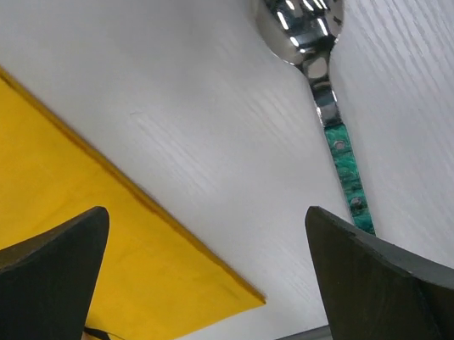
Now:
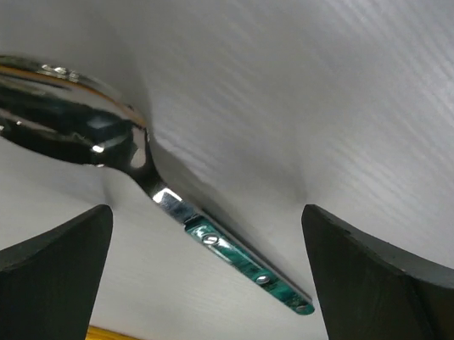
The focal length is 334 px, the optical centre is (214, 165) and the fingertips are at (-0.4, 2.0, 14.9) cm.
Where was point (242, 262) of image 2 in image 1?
[348, 177]
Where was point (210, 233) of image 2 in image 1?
[340, 140]
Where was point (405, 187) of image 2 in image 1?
out of view
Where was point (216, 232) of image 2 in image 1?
[346, 141]
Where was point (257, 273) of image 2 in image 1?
[355, 193]
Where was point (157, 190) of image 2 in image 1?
[321, 95]
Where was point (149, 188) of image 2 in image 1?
[317, 90]
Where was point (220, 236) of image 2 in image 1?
[346, 145]
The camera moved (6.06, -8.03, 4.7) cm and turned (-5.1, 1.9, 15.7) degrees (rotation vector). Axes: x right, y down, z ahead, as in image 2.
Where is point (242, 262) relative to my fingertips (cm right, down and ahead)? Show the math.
Match in image 1: (348, 177)
Lens distortion: small
Without the rotation = (348, 177) rotated by (5.1, -1.9, -15.7) degrees = (330, 113)
Shift in y = 113 - 262 = -149 px
Pixels from centre = 113 - 165 = -52 px
Depth = (focal length * move down - pixels from centre * move ahead) / shift = (334 * (-8.03) - (-52) * 4.7) / (-149) = (-2682.02 - (-244.4)) / (-149) = -2437.62 / (-149) = 16.4 cm
Right of the camera = (x - centre x) * depth / focal length = (242 - 214) * 16.4 / 334 = 1.4 cm
Down from the camera = (y - centre y) * depth / focal length = (262 - 165) * 16.4 / 334 = 4.8 cm
From the fingertips = (right, down, depth) - fingertips = (1.4, 4.8, 16.4) - (-0.4, 2.0, 14.9) = (1.8, 2.8, 1.5) cm
If I closed now, would that point be between the fingertips? no
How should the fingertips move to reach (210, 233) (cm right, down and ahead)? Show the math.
Match in image 1: (340, 140)
Lens distortion: small
Without the rotation = (340, 140) rotated by (5.1, -1.9, -15.7) degrees = (314, 79)
Shift in y = 79 - 233 = -154 px
Pixels from centre = 79 - 165 = -86 px
Depth = (focal length * move down - pixels from centre * move ahead) / shift = (334 * (-8.03) - (-86) * 4.7) / (-154) = (-2682.02 - (-404.2)) / (-154) = -2277.82 / (-154) = 14.8 cm
Right of the camera = (x - centre x) * depth / focal length = (210 - 214) * 14.8 / 334 = -0.2 cm
Down from the camera = (y - centre y) * depth / focal length = (233 - 165) * 14.8 / 334 = 3.0 cm
From the fingertips = (right, down, depth) - fingertips = (-0.2, 3.0, 14.8) - (-0.4, 2.0, 14.9) = (0.2, 1.0, -0.1) cm
If I closed now, would that point be between the fingertips? yes
